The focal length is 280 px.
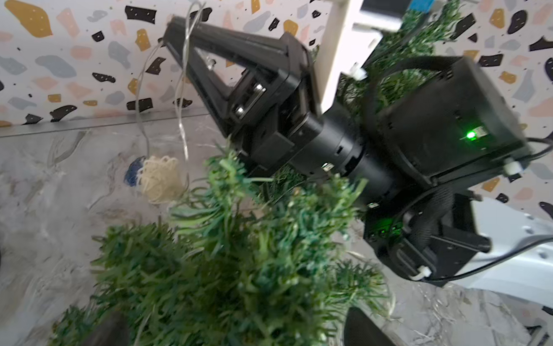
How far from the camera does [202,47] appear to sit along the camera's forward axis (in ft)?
0.548

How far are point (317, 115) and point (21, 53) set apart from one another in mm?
475

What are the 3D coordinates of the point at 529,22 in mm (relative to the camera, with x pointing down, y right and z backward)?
(-285, 498, -635)

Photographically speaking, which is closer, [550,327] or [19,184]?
[19,184]

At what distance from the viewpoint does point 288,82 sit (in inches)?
6.79

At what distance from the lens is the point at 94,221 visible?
1.383ft

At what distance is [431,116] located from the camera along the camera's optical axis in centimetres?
18.3

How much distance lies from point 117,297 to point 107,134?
45.7 centimetres

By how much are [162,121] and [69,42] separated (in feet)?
0.730

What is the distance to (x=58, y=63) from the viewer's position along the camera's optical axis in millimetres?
413

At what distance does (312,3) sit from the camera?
0.639 metres

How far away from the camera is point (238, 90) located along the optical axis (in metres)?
0.189

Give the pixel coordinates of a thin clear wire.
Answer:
(185, 60)

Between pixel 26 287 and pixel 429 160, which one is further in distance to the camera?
pixel 26 287

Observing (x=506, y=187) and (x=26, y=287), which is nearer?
(x=26, y=287)

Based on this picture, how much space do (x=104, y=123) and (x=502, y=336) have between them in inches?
35.94

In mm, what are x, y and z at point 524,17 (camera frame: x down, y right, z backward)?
(-296, 491, -638)

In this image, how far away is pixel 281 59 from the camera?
175mm
